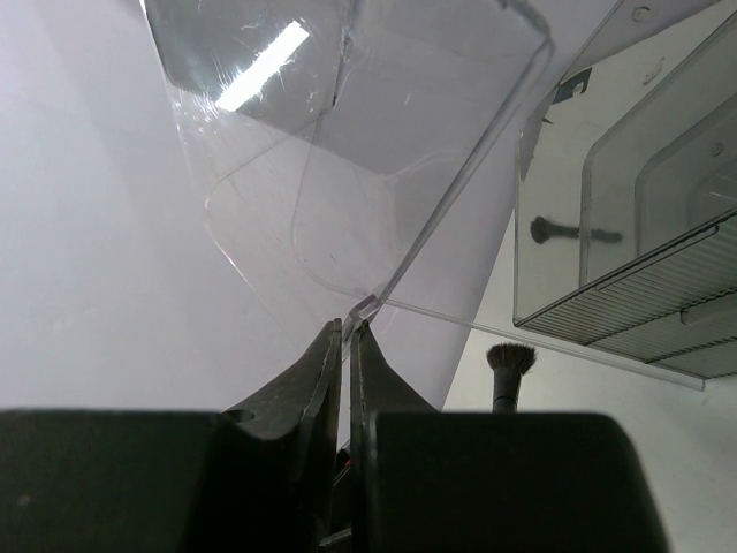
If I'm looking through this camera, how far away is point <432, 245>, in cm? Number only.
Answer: 81.9
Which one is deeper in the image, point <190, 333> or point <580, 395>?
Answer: point <190, 333>
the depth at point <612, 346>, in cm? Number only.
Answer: 32.6
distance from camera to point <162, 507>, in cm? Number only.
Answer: 3.0
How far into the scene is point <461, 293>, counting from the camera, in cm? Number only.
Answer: 83.6
